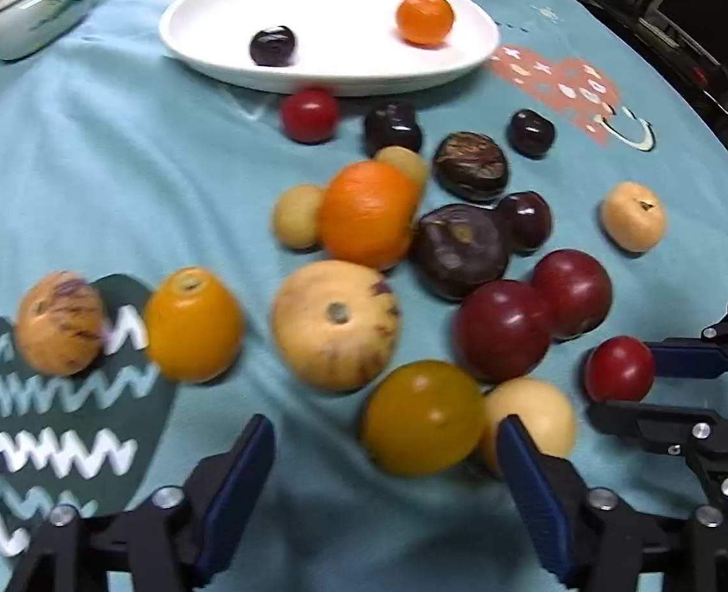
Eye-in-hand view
Which sits closer to the camera, the spot at pixel (650, 275) or the spot at pixel (612, 463), in this frame? The spot at pixel (612, 463).
Not the pixel distance, the real one: how far is the spot at pixel (313, 416) from the spot at pixel (612, 463) (millimetres)? No need to be exact. Around 132 mm.
Depth comparison between the spot at pixel (547, 244) and the spot at pixel (141, 300): which is farther? The spot at pixel (547, 244).
Distance of the spot at pixel (313, 416) from the lens (millimetres)? No need to be exact. Around 137 mm.
From where this photo was taken, how far away is the spot at pixel (465, 555) (millimetres)? No need to be exact. Around 118 mm.
Depth reading at the spot at pixel (710, 347) (millimetres)? No need to be exact. Around 122 mm.
How much is the distance from the spot at pixel (465, 555) to the spot at pixel (710, 347) (millimetres)? No need to be exact. Around 135 mm.
